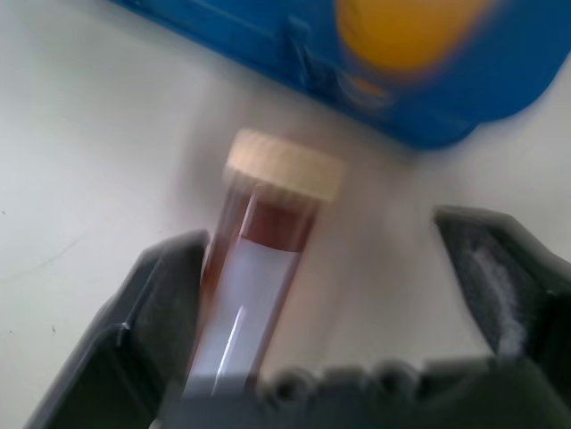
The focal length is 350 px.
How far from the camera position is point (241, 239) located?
9.8 centimetres

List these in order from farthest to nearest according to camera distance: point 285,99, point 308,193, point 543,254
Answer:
point 285,99 → point 308,193 → point 543,254

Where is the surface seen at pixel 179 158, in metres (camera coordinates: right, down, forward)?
(-0.037, -0.020, 0.126)

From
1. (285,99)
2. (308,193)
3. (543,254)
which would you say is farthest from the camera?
(285,99)

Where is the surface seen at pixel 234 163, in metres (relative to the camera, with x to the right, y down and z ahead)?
(-0.013, -0.014, 0.097)

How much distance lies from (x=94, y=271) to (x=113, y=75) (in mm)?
74

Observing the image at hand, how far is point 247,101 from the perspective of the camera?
0.122 m

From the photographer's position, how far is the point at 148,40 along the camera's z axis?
124 mm

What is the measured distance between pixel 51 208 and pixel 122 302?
91 millimetres

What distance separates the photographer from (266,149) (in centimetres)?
9.5

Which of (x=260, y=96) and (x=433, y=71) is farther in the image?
(x=260, y=96)

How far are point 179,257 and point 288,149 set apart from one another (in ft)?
0.130

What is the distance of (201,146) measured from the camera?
12.4 centimetres

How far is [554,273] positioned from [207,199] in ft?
0.326

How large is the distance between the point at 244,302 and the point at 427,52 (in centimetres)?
7.7

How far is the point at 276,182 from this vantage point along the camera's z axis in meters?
0.093

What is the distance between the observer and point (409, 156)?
0.385 ft

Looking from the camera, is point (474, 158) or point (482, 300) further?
point (474, 158)

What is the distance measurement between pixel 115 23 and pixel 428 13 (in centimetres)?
10.9

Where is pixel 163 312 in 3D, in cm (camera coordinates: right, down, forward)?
(-2.4, 2.0, 7.0)

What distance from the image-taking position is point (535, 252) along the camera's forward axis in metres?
0.067

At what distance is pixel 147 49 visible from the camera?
0.125 meters

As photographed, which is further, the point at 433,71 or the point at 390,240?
the point at 390,240
